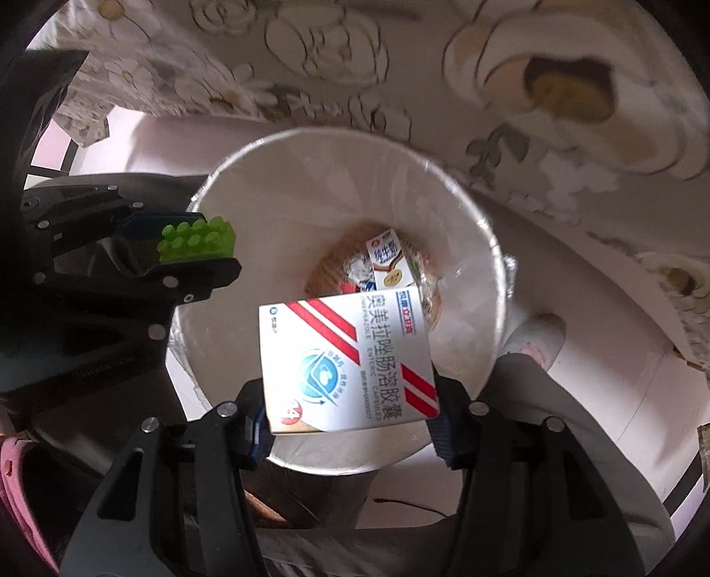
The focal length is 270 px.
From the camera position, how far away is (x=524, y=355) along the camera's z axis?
0.31 metres

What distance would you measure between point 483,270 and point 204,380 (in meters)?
0.23

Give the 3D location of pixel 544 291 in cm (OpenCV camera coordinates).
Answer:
(30.2, 0.0, 35.1)

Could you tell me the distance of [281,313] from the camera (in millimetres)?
87

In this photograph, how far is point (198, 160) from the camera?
22.36 inches

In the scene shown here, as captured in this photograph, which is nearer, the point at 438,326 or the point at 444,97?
the point at 444,97

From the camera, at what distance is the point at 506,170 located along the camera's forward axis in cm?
10.7

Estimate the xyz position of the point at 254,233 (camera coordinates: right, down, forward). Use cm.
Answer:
(-10.2, -6.0, 26.9)

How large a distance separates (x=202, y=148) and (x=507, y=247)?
28.71 inches

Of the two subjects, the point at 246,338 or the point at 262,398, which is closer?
the point at 262,398

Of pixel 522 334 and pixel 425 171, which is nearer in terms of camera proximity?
pixel 425 171

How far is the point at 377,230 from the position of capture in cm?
39.7

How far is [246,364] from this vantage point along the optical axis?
0.25 meters

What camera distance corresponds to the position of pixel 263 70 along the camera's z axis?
109 mm

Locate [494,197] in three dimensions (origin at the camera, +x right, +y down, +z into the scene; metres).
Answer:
(0.086, -0.057, 0.143)

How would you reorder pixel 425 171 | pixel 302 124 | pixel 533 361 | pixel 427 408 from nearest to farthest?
pixel 427 408
pixel 425 171
pixel 302 124
pixel 533 361

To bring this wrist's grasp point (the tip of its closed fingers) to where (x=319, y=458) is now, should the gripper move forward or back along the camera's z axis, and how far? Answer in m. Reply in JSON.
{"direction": "forward", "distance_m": 0.057}

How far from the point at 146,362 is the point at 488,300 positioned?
0.548 ft

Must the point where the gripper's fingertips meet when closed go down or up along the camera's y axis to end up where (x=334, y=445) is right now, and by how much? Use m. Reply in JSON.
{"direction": "down", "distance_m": 0.091}

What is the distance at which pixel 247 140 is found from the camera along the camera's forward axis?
508 mm

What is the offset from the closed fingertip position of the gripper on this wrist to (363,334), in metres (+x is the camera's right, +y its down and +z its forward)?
(0.002, -0.023, -0.046)

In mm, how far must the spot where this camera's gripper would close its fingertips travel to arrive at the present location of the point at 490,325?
80

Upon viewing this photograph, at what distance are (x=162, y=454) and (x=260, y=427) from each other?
0.109 ft

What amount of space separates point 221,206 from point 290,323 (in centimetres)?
17.5

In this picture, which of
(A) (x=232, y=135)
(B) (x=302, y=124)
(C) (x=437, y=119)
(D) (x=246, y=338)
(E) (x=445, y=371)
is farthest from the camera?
(A) (x=232, y=135)

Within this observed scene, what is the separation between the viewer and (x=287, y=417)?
0.08 metres

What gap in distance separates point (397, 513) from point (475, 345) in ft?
1.75
